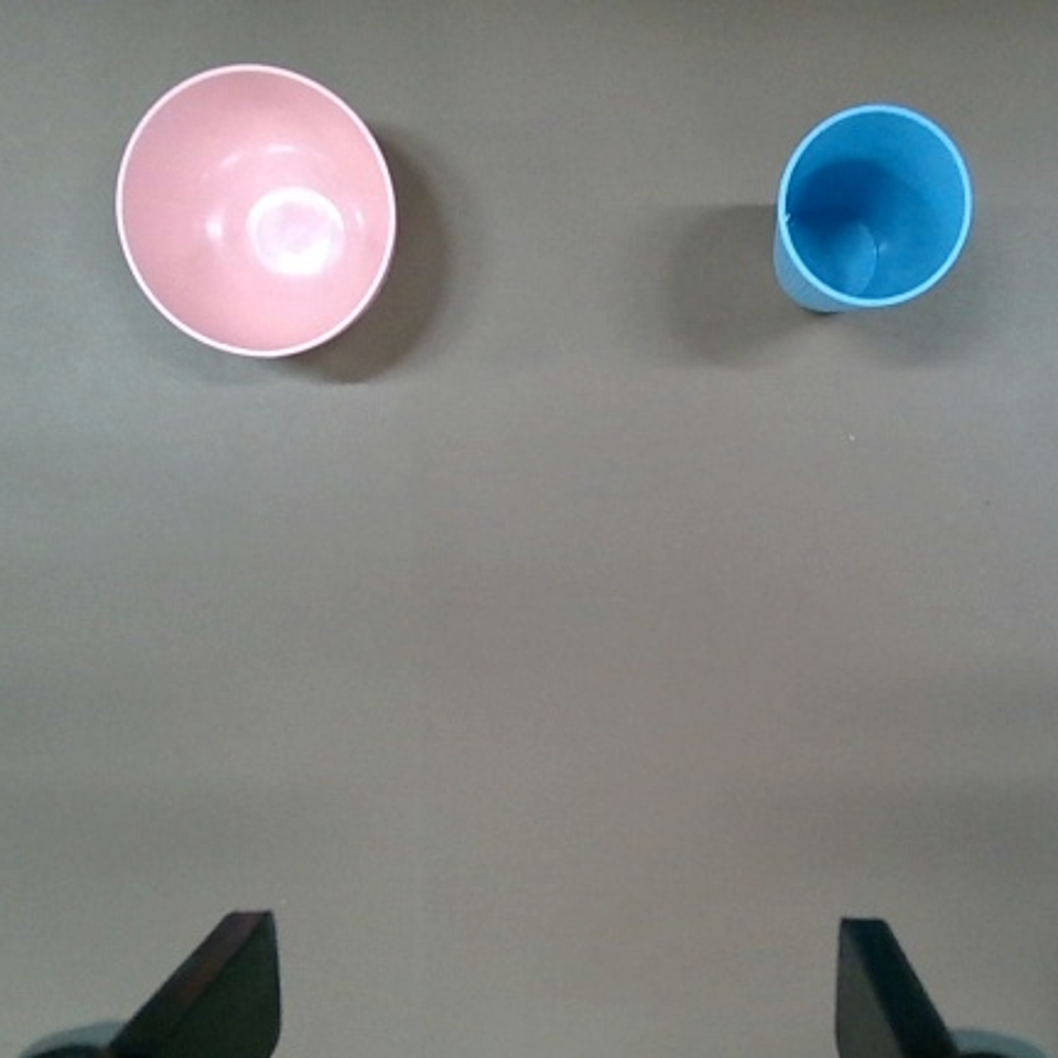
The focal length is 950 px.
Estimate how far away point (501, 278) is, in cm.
51.4
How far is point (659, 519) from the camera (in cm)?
53.1
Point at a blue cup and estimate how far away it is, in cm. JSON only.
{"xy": [877, 185], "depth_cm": 46.6}
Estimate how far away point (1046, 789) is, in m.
0.55
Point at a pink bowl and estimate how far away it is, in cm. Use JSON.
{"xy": [256, 195], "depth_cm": 49.7}
